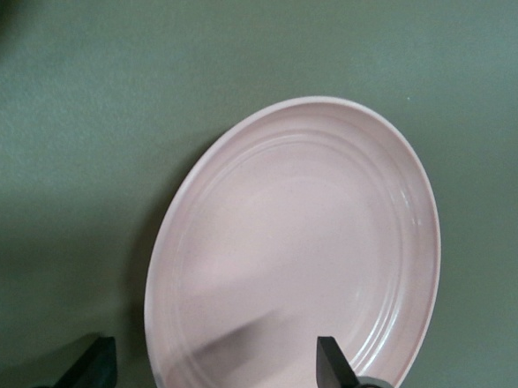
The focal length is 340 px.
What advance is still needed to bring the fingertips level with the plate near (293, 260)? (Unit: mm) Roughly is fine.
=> 39 mm
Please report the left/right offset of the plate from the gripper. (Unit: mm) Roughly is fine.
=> right: 42 mm
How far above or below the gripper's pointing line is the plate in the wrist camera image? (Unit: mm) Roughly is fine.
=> up: 33 mm
